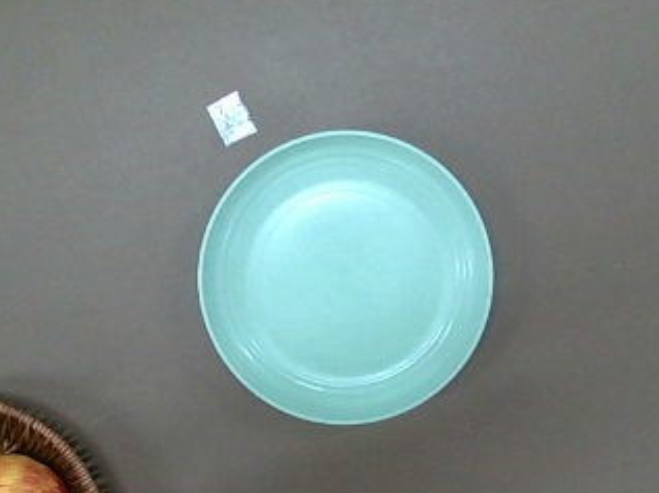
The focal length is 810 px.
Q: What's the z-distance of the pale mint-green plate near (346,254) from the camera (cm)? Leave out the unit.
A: 55.6
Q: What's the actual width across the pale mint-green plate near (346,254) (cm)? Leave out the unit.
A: 19.7
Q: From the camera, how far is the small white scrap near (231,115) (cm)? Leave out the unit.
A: 54.3
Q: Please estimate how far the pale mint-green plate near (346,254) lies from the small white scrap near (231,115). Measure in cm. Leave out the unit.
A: 12.1
